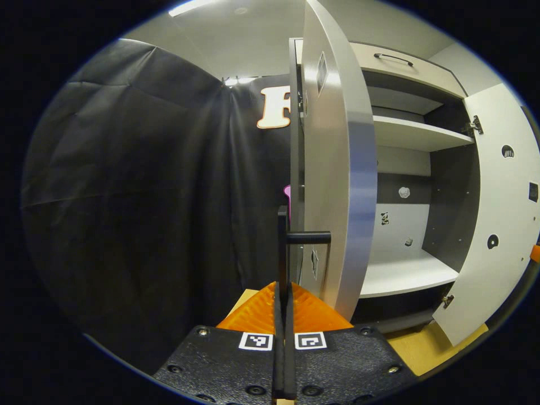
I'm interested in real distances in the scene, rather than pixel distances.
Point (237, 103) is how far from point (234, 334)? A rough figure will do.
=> 1181 mm.
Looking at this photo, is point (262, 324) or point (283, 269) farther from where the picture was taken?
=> Point (283, 269).
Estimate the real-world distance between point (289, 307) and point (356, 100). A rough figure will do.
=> 146 mm.
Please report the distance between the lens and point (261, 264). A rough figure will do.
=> 1049 mm.
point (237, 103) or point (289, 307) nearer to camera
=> Point (289, 307).
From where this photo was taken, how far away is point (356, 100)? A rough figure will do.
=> 79 mm.
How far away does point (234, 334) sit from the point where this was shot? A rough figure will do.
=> 60 mm.
